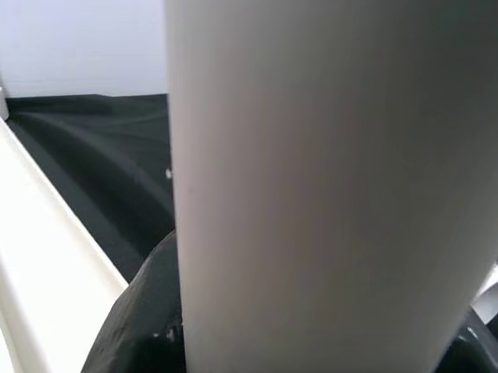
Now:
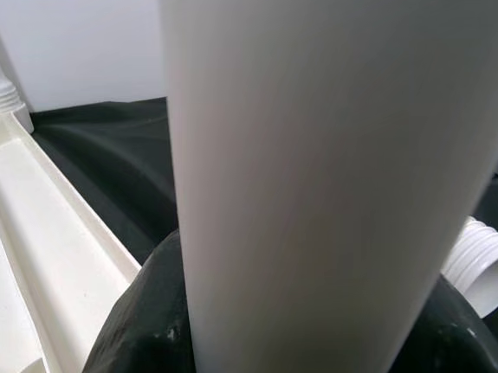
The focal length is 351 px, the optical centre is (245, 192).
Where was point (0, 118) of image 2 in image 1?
out of view
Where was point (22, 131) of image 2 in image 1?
out of view
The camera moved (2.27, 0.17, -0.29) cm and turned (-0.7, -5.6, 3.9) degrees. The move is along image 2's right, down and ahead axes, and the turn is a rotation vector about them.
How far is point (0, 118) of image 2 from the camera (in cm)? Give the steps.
Match in image 1: out of view, so can't triangulate
Estimated depth ≈ 39.4 cm
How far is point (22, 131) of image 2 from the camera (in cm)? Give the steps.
Match in image 1: out of view, so can't triangulate
Estimated depth ≈ 36.3 cm
